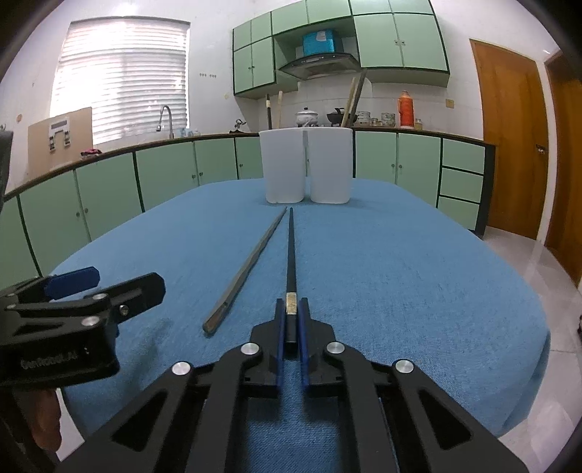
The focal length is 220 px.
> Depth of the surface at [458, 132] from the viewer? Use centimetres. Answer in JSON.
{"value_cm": 147.5}
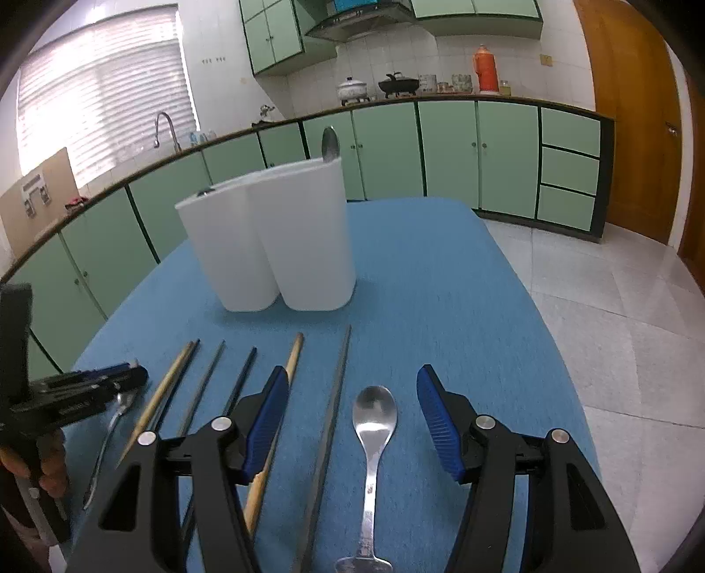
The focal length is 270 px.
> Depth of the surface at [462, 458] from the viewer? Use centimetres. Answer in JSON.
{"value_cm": 6.5}
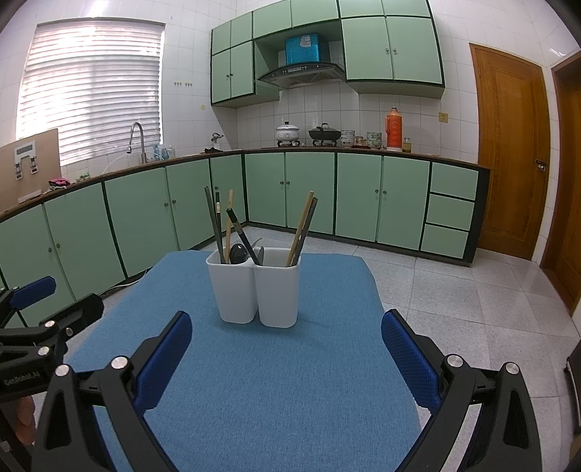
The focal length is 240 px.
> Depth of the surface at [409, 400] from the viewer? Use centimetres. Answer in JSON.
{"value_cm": 22.9}
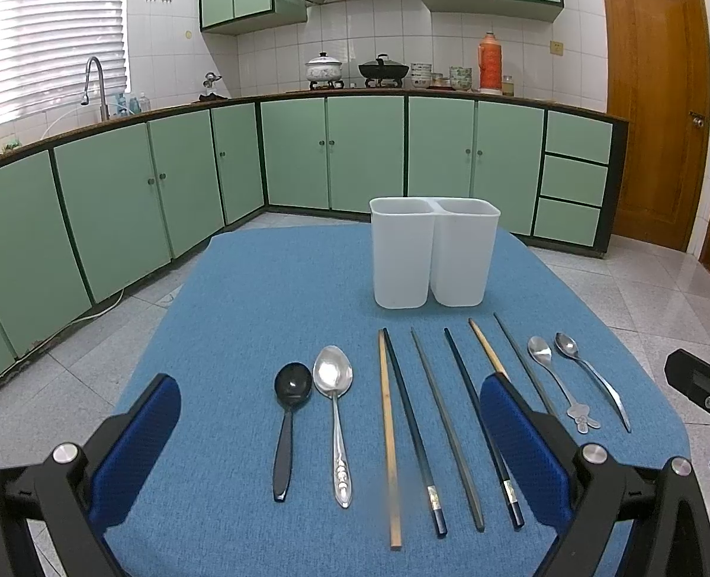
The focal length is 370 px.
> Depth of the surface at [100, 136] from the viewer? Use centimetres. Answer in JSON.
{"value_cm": 109.1}
